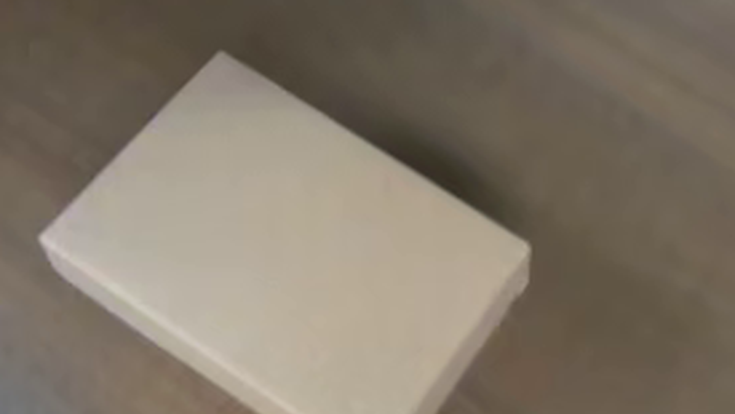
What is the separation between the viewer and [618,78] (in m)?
0.60

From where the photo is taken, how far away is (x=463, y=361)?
0.43 metres

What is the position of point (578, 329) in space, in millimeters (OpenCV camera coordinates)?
(130, 75, 518)

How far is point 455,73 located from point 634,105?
12.5cm

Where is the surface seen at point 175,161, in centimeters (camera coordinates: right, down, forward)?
(-9.4, -2.1, 45.9)

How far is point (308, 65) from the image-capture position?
0.61m

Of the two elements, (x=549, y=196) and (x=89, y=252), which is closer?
(x=89, y=252)

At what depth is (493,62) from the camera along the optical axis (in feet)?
2.00

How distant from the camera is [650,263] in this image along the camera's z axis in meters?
0.54

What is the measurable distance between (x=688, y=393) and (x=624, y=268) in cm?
8.9

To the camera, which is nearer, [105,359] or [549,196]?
[105,359]

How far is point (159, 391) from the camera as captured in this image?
511mm

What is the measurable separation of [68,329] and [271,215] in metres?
0.17

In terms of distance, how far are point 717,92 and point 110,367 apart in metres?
0.44

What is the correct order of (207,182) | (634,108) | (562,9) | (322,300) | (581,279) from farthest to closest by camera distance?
(562,9)
(634,108)
(581,279)
(207,182)
(322,300)

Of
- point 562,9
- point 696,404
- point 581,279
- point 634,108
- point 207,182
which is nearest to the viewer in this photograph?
point 207,182

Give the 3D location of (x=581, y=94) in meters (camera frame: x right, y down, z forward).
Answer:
(0.148, -0.077, 0.595)

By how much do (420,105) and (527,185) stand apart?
0.299ft

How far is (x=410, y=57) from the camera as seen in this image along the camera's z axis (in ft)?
2.01

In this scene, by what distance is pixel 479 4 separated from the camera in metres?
0.63

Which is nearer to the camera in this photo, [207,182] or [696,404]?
[207,182]

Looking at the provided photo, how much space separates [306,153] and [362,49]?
177 millimetres

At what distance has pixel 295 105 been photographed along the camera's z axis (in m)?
0.47
